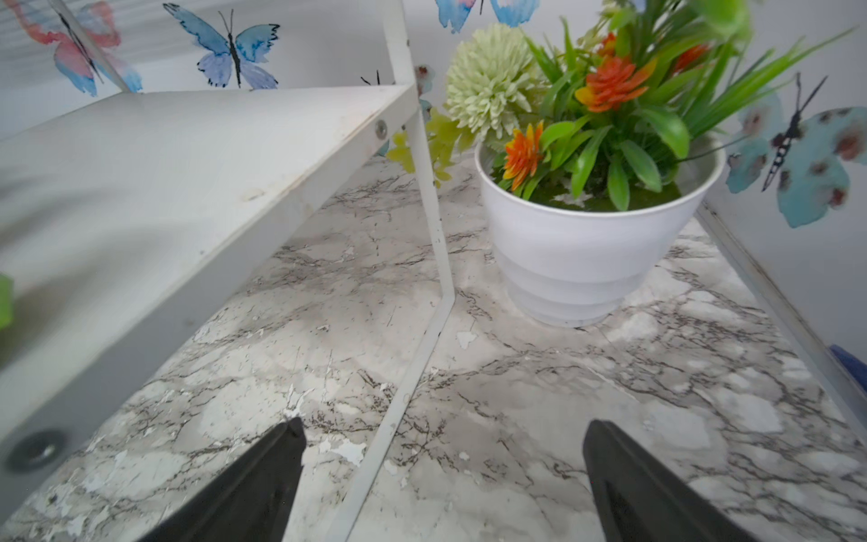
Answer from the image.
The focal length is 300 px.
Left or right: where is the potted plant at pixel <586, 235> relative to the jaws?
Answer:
right
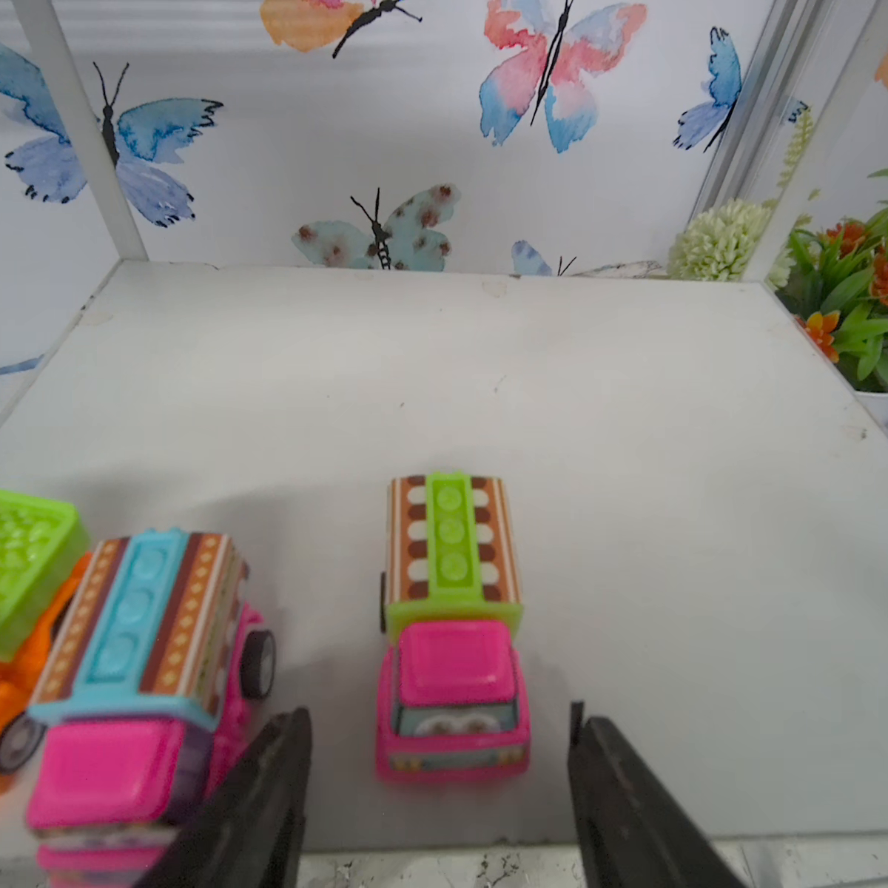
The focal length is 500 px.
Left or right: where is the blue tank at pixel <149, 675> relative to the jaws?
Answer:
left
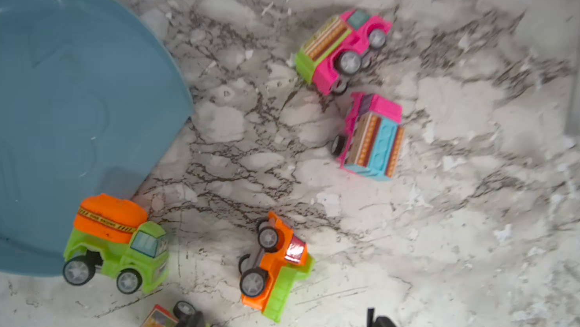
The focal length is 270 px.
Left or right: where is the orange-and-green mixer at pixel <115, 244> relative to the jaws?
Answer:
left
